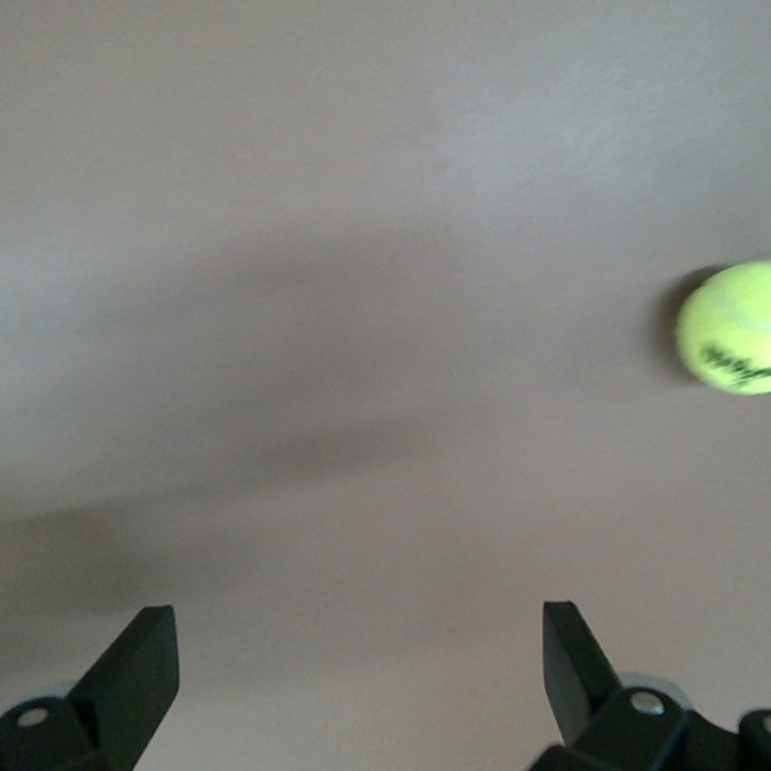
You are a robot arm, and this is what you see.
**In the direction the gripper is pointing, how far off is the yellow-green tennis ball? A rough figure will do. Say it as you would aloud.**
Fourteen centimetres

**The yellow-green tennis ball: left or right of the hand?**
Right

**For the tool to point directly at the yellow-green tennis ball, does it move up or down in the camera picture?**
Up

